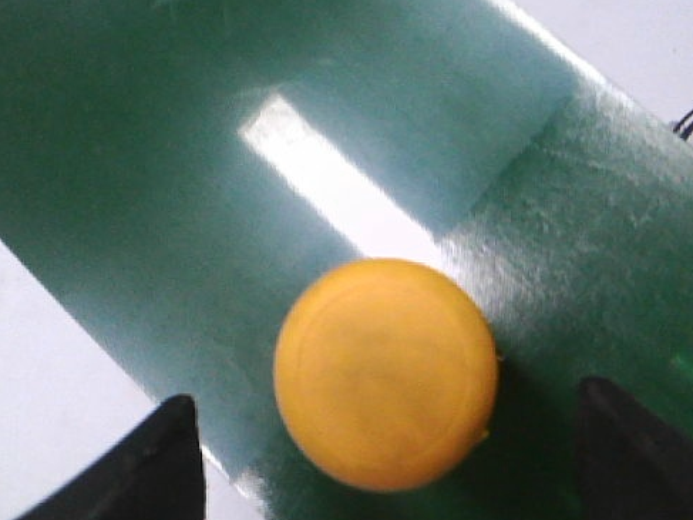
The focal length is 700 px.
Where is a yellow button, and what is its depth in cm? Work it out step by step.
Position in the image: (386, 364)
Endpoints: (386, 260), (386, 490)
Size in pixels = 490 - 260 = 230 px
Real size ≈ 4.6 cm
Distance from the camera = focal length × real size / size in pixels = 700 × 4.6 / 230 = 14.0 cm
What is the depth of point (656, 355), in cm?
17.8
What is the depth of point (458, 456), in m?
0.137
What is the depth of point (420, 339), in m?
0.136
